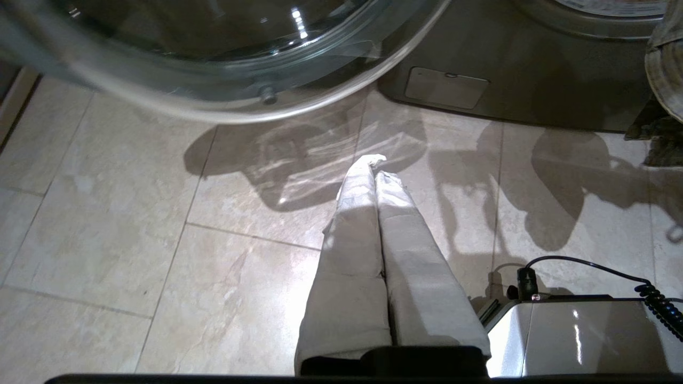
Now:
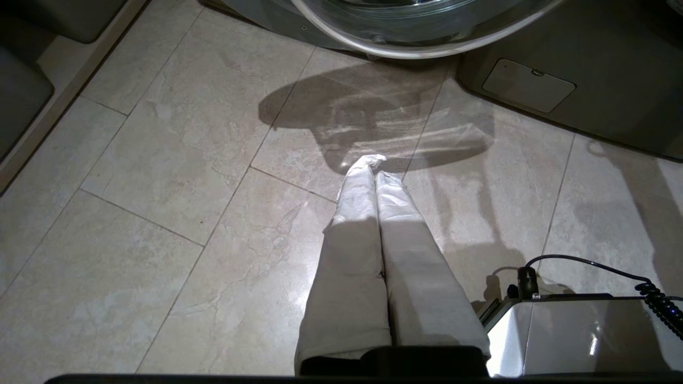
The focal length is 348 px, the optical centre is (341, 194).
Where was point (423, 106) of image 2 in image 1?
[352, 124]
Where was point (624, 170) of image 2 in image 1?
[555, 149]
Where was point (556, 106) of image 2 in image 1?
[478, 102]
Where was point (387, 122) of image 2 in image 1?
[318, 148]
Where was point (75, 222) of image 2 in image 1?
[3, 323]
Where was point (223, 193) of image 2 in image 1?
[162, 257]
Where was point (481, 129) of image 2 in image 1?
[413, 136]
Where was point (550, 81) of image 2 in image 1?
[465, 81]
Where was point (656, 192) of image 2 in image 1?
[588, 165]
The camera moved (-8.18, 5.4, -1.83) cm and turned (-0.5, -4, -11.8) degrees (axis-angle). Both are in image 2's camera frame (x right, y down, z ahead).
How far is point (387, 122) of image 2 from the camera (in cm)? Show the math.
Same point in image 1: (318, 148)
Lens distortion: small
Corrected for the turn = (318, 148) rotated by (0.5, 4, 11.8) degrees = (352, 144)
Parallax in x = 352 − 387 = -35 px
Pixels from centre = 352 − 341 = 11 px
Depth = (focal length × move right − pixels from centre × move ahead) ÷ parallax = (348 × (-8.18) − 11 × (-1.83)) ÷ (-35) = (-2846.64 − (-20.13)) ÷ (-35) = -2826.51 ÷ (-35) = 80.8 cm
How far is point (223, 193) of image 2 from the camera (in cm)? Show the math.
Same point in image 1: (162, 257)
Lens distortion: small
Corrected for the turn = (162, 257) rotated by (0.5, 4, 11.8) degrees = (183, 218)
Parallax in x = 183 − 223 = -40 px
Pixels from centre = 183 − 341 = -158 px
Depth = (focal length × move right − pixels from centre × move ahead) ÷ parallax = (348 × (-8.18) − (-158) × (-1.83)) ÷ (-40) = (-2846.64 − 289.14) ÷ (-40) = -3135.78 ÷ (-40) = 78.4 cm
